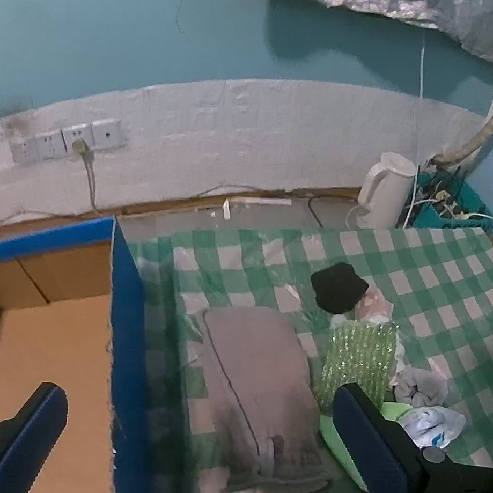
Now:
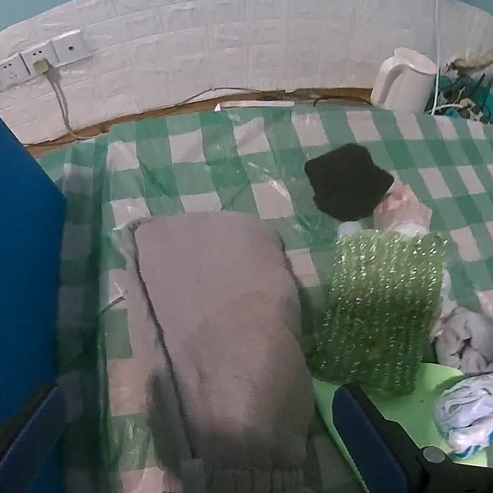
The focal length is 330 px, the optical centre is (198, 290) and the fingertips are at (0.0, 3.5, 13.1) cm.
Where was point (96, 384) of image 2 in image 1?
[181, 415]
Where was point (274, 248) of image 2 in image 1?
[290, 331]
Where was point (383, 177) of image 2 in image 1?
[362, 284]
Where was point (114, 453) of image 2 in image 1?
[194, 458]
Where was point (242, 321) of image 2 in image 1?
[277, 373]
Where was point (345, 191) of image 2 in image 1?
[336, 294]
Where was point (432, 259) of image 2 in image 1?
[389, 337]
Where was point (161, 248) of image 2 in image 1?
[223, 329]
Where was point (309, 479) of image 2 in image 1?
[321, 462]
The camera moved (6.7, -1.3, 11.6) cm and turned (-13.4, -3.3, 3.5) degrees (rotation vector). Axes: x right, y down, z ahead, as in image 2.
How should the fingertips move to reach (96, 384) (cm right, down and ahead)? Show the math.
Same point in image 1: (181, 415)
Lens distortion: small
Without the rotation = (181, 415) rotated by (13.4, 3.3, -3.5) degrees = (205, 333)
Parallax in x = 205 - 96 = 109 px
Pixels from centre = 205 - 198 = 7 px
Depth = (focal length * move right - pixels from centre * move ahead) / parallax = (330 * 6.7 - 7 * 11.6) / 109 = (2211 - 81.2) / 109 = 2129.8 / 109 = 19.5 cm
Right of the camera: about -6.4 cm
Down from the camera: about 6.0 cm
From the fingertips = (right, down, depth) - fingertips = (-6.4, 6.0, 19.5) - (0.0, 3.5, 13.1) = (-6.4, 2.5, 6.4) cm
Between the fingers? no
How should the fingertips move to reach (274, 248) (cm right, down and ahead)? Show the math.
Same point in image 1: (290, 331)
Lens distortion: too large to triangulate
Depth by eye: about 20.4 cm
Right of the camera = (x - centre x) * depth / focal length = (274 - 198) * 20.4 / 330 = 4.7 cm
Down from the camera = (y - centre y) * depth / focal length = (248 - 290) * 20.4 / 330 = -2.6 cm
From the fingertips = (right, down, depth) - fingertips = (4.7, -2.6, 20.4) - (0.0, 3.5, 13.1) = (4.7, -6.1, 7.3) cm
Between the fingers? no
